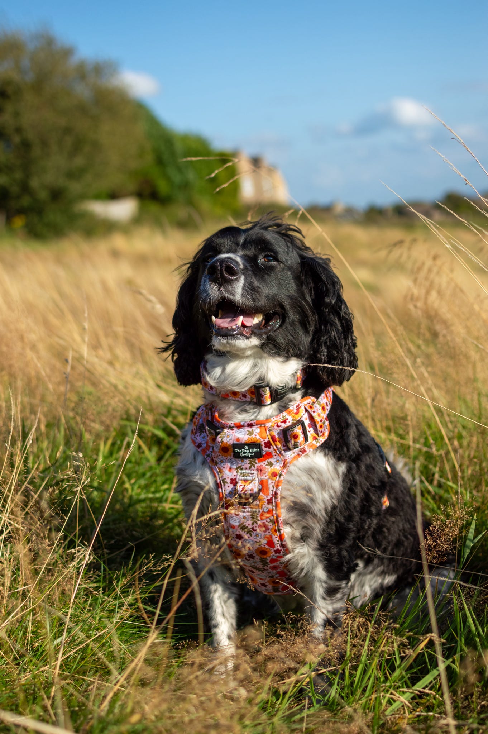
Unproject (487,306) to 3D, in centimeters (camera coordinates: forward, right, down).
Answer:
(392, 167, -41)

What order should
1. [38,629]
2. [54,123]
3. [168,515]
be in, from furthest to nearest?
[54,123], [168,515], [38,629]

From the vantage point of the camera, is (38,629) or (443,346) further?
(443,346)

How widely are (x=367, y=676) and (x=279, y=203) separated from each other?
20715 mm

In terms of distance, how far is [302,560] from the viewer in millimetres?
2428

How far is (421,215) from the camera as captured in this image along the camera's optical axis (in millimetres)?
2969

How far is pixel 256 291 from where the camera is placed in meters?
2.48

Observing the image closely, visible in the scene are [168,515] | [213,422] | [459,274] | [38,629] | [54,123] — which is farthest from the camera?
[54,123]

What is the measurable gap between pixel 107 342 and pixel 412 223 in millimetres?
31028

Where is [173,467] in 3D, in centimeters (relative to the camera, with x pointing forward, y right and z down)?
(354, -44, 62)

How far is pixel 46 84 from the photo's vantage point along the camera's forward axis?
21.3 metres

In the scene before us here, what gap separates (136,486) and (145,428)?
0.50 metres

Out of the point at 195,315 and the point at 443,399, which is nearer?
the point at 195,315

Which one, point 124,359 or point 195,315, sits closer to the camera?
point 195,315

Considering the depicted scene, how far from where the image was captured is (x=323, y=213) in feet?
134

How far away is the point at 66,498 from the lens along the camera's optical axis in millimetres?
2818

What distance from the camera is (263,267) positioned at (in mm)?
2586

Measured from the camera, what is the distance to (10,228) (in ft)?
69.4

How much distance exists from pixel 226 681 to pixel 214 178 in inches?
1308

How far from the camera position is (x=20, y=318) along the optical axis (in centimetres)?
397

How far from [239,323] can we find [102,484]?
4.61 ft

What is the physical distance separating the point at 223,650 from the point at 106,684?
0.70 m

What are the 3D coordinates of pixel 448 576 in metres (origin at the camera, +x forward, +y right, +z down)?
(2.63, 0.94, 0.96)
